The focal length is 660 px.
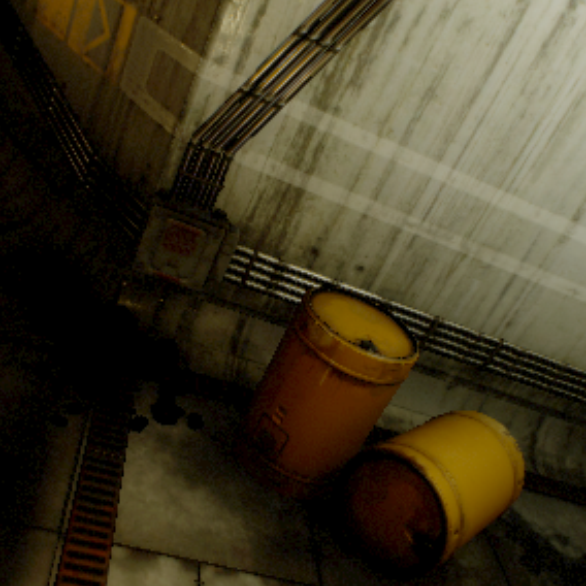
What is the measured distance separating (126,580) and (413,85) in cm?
354

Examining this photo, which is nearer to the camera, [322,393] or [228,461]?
[322,393]

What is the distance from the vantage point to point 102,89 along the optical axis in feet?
16.9

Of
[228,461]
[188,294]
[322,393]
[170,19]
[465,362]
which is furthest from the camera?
[465,362]

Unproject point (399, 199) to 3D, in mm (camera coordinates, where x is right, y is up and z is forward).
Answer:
(773, 668, 4935)

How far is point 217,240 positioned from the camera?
471 centimetres

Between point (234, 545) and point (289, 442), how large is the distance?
706 millimetres

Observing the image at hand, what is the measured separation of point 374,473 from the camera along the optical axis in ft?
12.9

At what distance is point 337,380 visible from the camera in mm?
3815

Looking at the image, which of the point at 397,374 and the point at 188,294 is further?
the point at 188,294

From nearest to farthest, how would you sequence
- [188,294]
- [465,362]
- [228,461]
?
[228,461]
[188,294]
[465,362]

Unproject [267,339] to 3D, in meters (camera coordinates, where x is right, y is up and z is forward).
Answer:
(-0.21, -0.39, 5.34)

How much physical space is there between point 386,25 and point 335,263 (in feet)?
5.49

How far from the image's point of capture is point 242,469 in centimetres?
427

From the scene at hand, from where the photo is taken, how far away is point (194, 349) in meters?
5.12

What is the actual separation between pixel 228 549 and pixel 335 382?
3.71 feet

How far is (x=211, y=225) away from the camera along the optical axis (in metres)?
4.65

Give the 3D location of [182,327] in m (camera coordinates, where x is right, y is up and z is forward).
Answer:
(-0.87, -0.28, 5.14)

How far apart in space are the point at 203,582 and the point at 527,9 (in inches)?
158

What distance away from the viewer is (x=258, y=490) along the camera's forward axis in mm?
4163

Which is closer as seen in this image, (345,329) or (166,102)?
(345,329)

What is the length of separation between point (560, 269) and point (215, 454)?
10.3 ft

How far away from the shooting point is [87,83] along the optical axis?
17.3ft
